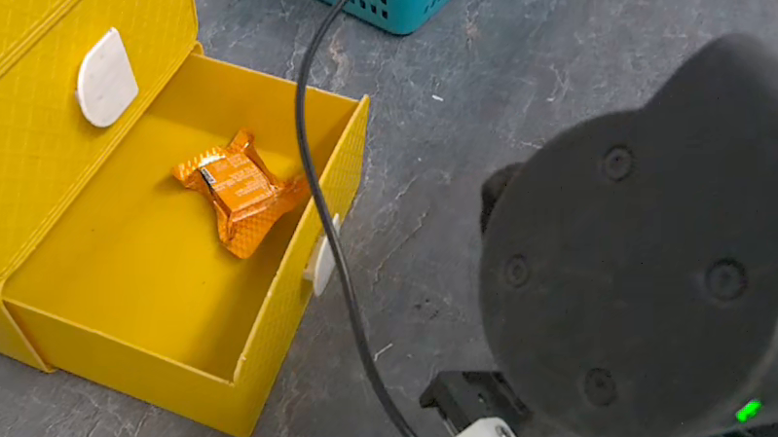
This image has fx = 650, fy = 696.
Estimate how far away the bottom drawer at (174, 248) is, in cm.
36.6
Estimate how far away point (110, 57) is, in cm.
29.9
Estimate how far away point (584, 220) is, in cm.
12.2
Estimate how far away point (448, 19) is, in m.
0.533
